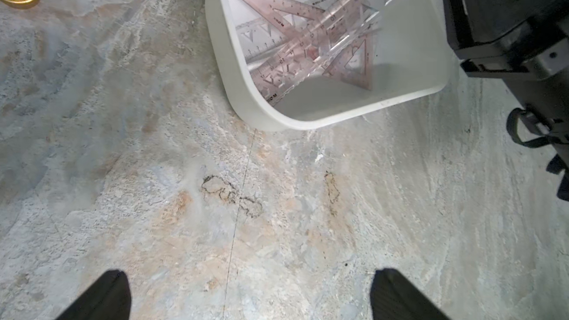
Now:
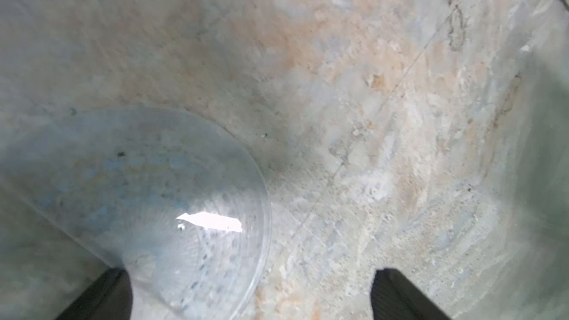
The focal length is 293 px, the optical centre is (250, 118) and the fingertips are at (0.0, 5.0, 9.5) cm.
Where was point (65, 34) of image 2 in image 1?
out of view
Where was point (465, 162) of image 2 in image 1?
[326, 254]
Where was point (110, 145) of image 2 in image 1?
out of view
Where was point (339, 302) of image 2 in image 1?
out of view
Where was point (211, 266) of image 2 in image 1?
out of view
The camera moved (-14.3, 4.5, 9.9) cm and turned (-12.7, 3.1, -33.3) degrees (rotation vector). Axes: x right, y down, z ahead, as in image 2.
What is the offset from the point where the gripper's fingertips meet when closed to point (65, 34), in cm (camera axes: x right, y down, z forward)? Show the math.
Same point in image 1: out of view, so can't triangulate
Depth ≈ 7.5 cm
Right of the camera ≈ -4.8 cm
Down from the camera ≈ -2.0 cm
From the fingertips = (right, down, depth) − fingertips = (-4.8, -2.0, 7.5) − (0.0, 5.0, 9.5) = (-4.8, -7.0, -2.0) cm
Between the fingers? no
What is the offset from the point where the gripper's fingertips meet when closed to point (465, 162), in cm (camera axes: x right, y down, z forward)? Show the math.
Same point in image 1: (326, 254)
Lens distortion: small
Corrected for the turn = (326, 254) rotated by (12.7, -3.1, 33.3) degrees = (243, 197)
Disparity in x = 243 − 465 = -222 px
Pixels from centre = 243 − 250 = -7 px
Depth = (focal length × move right − pixels from centre × move ahead) ÷ disparity = (293 × (-14.3) − (-7) × 9.9) ÷ (-222) = (-4189.9 − (-69.3)) ÷ (-222) = -4120.6 ÷ (-222) = 18.6 cm
Right of the camera ≈ 13.7 cm
Down from the camera ≈ 2.6 cm
From the fingertips = (right, down, depth) − fingertips = (13.7, 2.6, 18.6) − (0.0, 5.0, 9.5) = (13.7, -2.4, 9.1) cm
Between the fingers? no
